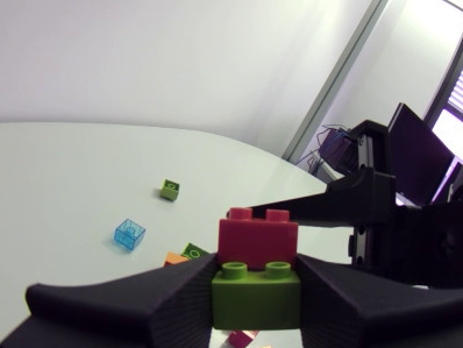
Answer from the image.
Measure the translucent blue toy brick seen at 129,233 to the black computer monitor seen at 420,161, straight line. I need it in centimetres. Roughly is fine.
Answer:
approximately 154 cm
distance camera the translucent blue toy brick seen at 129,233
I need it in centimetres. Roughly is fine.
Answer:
approximately 32 cm
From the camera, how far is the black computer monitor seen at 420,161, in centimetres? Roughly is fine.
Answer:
approximately 133 cm
